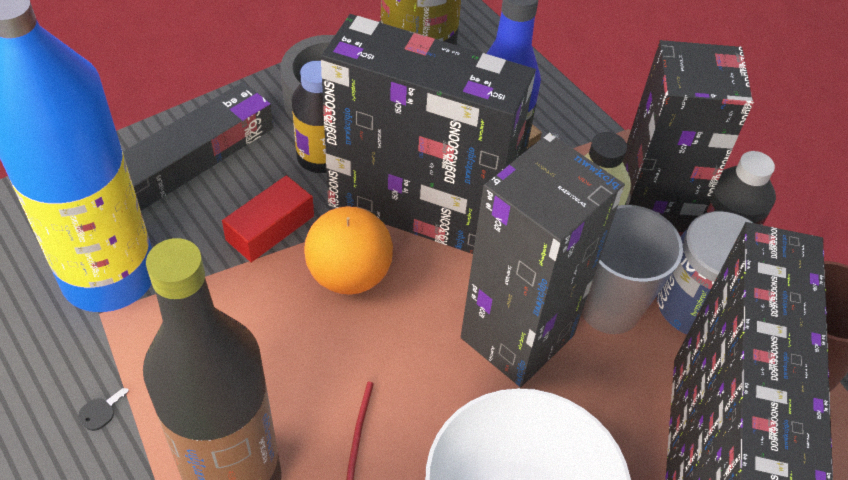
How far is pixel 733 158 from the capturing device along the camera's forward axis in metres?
1.991

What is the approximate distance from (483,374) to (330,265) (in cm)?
16.6

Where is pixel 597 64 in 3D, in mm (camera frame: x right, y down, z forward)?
(395, -400, 2147)

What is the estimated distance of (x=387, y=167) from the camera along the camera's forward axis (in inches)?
33.86

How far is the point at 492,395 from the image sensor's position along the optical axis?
0.769 m

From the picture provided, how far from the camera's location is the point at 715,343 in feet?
2.311

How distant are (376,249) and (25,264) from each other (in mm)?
334

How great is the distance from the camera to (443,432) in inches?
29.45

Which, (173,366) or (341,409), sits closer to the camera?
(173,366)

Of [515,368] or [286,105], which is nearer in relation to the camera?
[515,368]

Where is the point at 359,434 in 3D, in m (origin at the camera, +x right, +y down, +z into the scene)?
(-0.054, 0.162, 0.786)

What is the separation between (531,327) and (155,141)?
42.7cm

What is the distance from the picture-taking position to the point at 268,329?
850 millimetres

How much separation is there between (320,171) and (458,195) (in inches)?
7.03

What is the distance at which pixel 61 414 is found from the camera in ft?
2.594

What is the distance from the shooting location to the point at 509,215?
0.682m

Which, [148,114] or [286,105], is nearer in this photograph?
[286,105]
